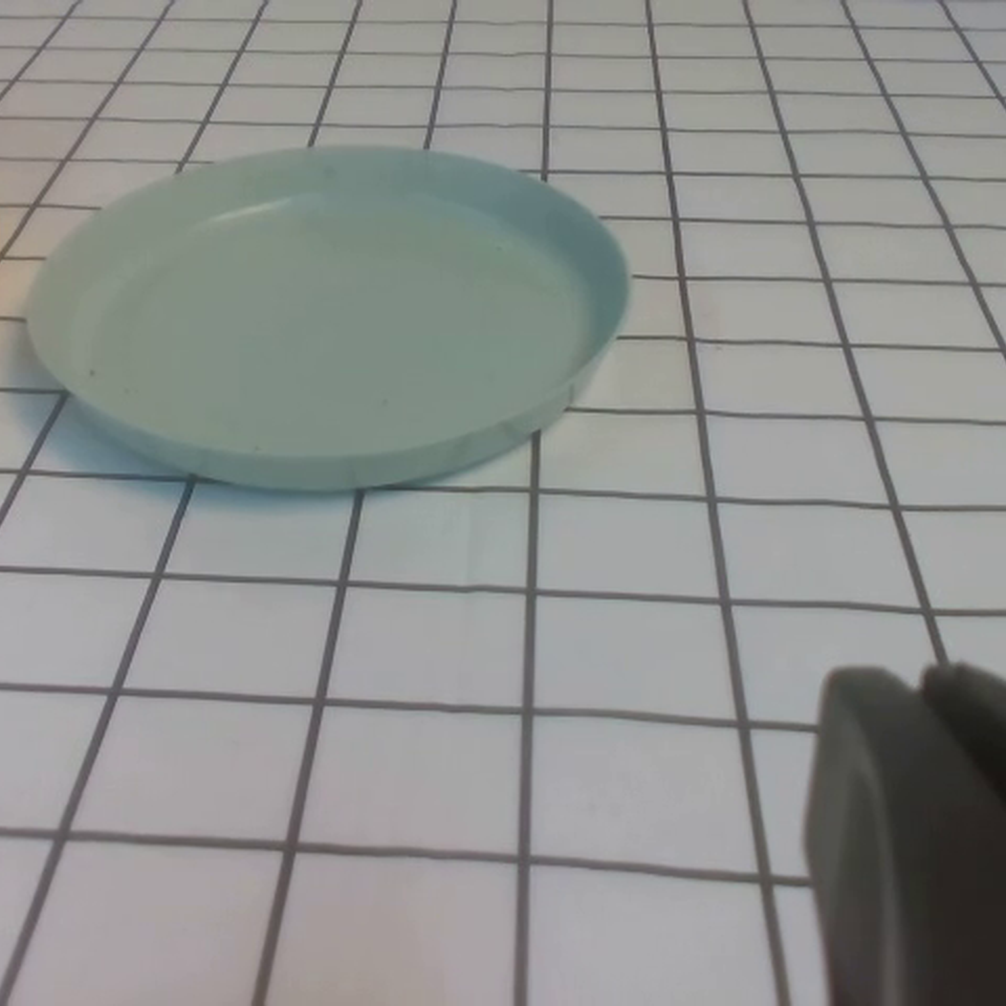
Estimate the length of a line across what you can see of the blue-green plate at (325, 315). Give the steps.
Actual size ≈ 18.9 cm
Opposite edges: (32, 345), (629, 293)
Apparent size = √((629 − 32)² + (345 − 293)²) = 599 px
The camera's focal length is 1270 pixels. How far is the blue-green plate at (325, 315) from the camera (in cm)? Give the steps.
Depth = focal length × actual size ÷ apparent size = 1270 × 18.9 ÷ 599 = 40.1 cm
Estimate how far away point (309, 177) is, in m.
0.48
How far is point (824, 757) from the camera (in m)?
0.12
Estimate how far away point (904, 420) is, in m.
0.39
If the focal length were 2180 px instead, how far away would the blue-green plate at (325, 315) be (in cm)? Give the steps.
Depth = focal length × actual size ÷ apparent size = 2180 × 18.9 ÷ 599 = 68.8 cm
